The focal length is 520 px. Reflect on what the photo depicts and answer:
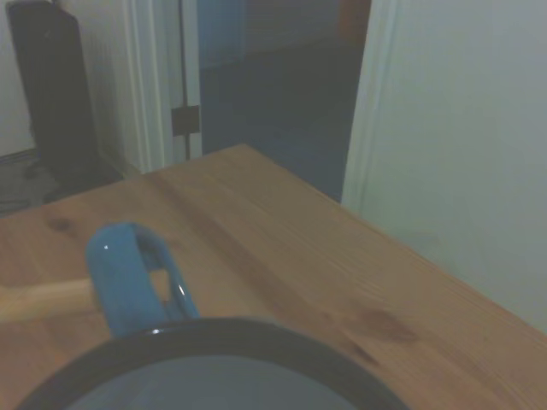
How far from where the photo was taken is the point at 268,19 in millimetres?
3359

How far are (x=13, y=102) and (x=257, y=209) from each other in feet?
6.504

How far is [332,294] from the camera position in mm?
464

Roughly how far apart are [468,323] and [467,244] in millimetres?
394

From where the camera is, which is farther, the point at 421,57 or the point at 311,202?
the point at 421,57

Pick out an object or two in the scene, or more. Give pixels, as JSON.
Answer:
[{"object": "peg", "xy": [43, 298]}]

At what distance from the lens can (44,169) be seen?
225.3cm

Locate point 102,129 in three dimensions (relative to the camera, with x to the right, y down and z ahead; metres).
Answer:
(-0.718, -0.334, 2.245)

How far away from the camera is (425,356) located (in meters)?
0.409

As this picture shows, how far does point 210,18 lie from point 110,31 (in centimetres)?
140.9

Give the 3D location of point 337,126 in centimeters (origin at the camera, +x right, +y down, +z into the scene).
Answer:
(33.1, -41.3, 267.6)

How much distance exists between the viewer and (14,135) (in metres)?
2.260

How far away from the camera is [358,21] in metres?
3.695

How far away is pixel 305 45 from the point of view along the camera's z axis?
3.676 metres

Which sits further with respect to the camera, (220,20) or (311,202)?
(220,20)

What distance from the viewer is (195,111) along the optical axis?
1.909 m

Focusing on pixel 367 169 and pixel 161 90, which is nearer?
pixel 367 169

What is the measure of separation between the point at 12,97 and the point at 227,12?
1.454 metres
